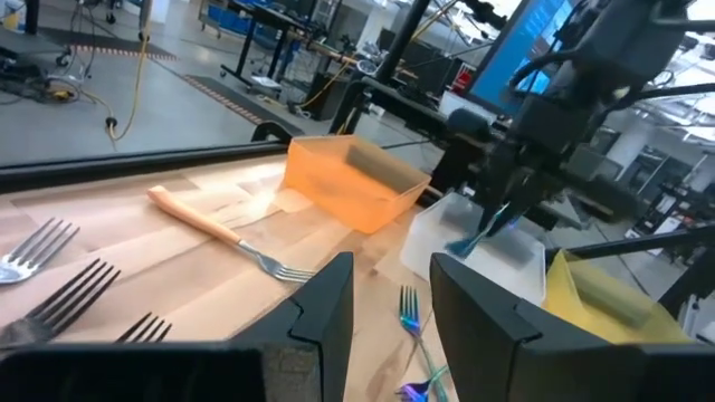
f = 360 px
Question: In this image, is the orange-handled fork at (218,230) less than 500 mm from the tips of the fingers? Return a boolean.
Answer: true

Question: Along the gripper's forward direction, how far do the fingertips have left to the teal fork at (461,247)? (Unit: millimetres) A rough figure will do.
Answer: 318 mm

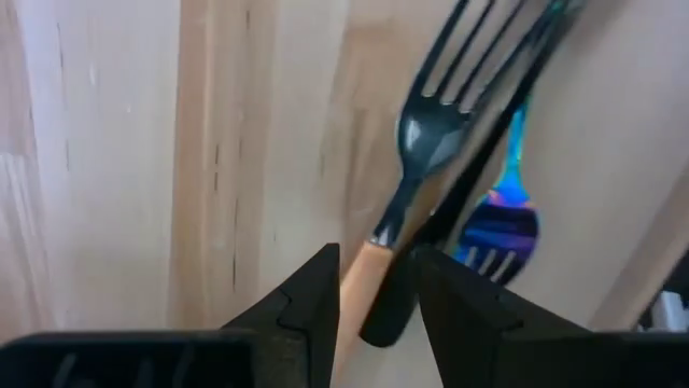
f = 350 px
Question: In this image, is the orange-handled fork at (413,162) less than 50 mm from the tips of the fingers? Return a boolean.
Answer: true

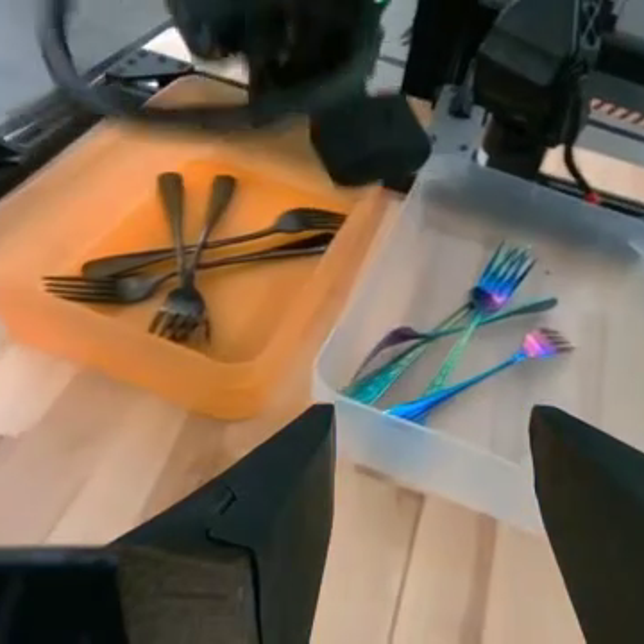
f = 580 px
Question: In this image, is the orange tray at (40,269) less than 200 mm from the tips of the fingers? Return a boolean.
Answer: false

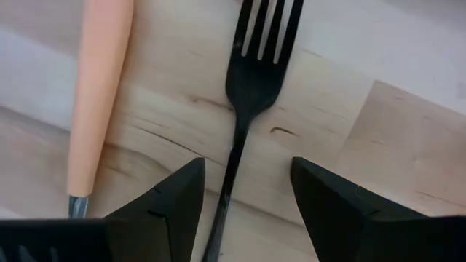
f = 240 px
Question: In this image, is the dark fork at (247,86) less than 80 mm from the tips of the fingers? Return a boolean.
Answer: true

